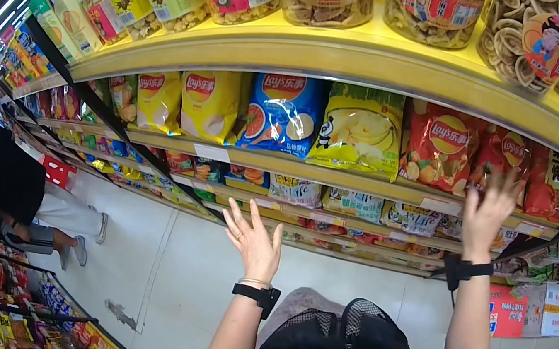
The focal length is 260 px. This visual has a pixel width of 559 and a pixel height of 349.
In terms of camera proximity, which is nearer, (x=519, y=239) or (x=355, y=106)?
(x=355, y=106)

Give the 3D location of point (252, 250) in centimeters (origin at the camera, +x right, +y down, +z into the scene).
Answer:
(-5.3, 14.3, 46.5)

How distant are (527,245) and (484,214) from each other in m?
0.509

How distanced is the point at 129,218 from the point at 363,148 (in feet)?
6.024

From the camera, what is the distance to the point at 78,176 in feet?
5.858

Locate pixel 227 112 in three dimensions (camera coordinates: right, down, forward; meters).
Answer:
(-0.105, -0.122, 0.486)

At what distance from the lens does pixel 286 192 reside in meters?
0.658

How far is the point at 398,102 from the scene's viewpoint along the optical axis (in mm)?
391

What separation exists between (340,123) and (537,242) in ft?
2.458

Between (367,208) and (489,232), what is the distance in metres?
0.336

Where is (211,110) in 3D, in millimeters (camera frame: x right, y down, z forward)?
(-134, -125, 475)

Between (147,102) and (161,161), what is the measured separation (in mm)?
357

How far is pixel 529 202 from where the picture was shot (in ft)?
1.061

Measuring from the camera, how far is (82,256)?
4.989ft

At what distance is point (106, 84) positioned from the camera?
1.849 ft

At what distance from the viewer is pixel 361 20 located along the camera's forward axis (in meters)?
0.225

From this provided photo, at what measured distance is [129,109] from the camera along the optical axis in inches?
22.96

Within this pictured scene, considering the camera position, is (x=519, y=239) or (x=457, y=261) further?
(x=519, y=239)

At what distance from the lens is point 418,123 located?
38.8 cm

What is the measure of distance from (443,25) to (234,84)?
1.219 ft
